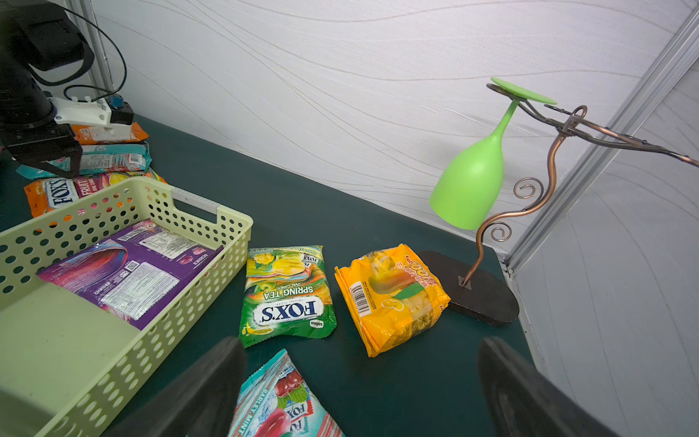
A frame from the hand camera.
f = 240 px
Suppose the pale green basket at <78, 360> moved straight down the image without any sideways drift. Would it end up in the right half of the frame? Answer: no
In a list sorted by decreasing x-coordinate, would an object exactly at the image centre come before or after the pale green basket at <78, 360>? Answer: before
